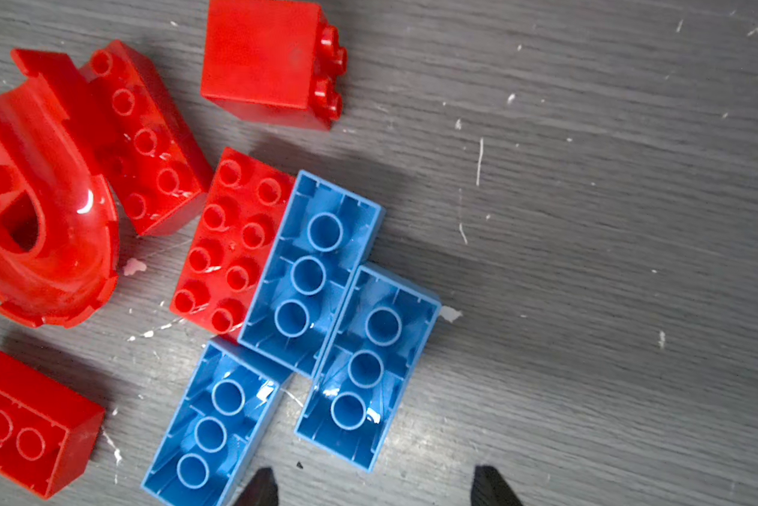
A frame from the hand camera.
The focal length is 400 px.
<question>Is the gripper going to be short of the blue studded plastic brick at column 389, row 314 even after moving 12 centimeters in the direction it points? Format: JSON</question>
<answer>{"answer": false}</answer>
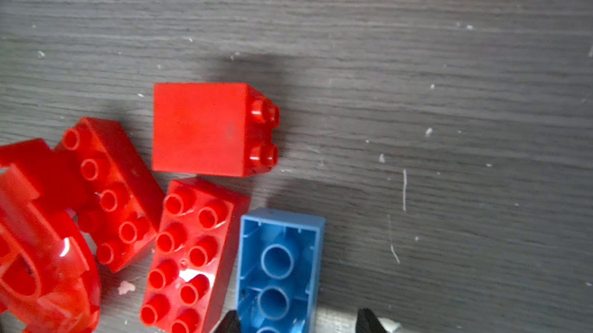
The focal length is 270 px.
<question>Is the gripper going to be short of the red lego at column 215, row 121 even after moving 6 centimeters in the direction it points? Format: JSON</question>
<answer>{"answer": false}</answer>
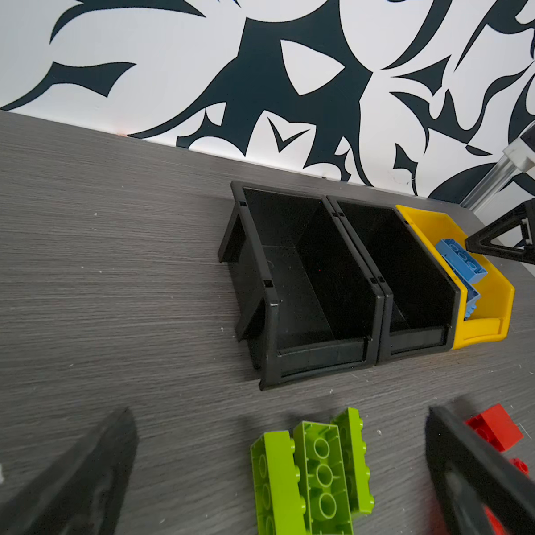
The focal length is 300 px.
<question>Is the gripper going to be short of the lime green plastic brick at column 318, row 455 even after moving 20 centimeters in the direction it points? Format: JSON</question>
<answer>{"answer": false}</answer>
